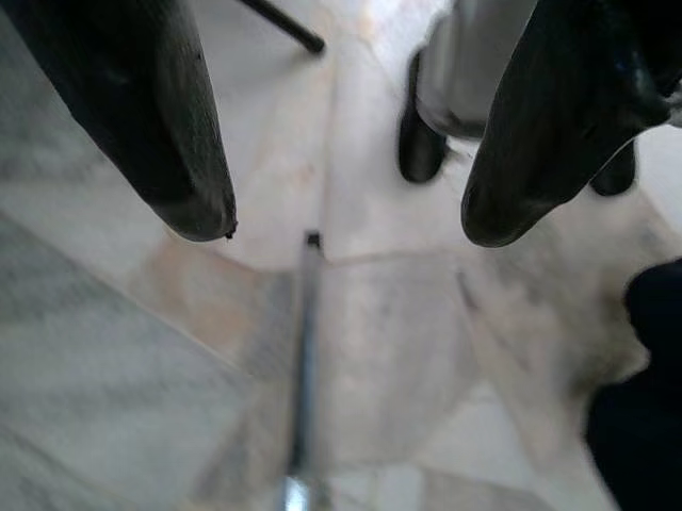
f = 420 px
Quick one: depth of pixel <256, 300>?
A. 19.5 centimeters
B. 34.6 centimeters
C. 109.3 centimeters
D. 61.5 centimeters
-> D. 61.5 centimeters
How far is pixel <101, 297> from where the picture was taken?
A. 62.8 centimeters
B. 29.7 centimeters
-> A. 62.8 centimeters
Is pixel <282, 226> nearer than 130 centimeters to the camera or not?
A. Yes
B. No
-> A. Yes
